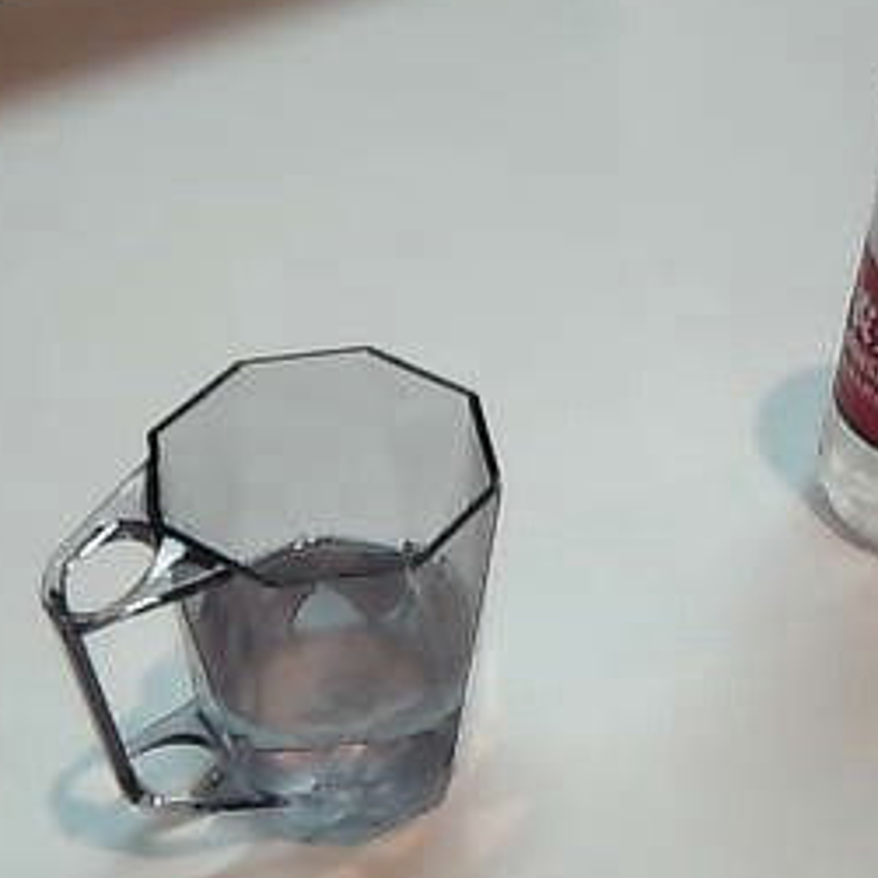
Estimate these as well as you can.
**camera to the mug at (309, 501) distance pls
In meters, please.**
0.403

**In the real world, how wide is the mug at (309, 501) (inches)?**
3.7

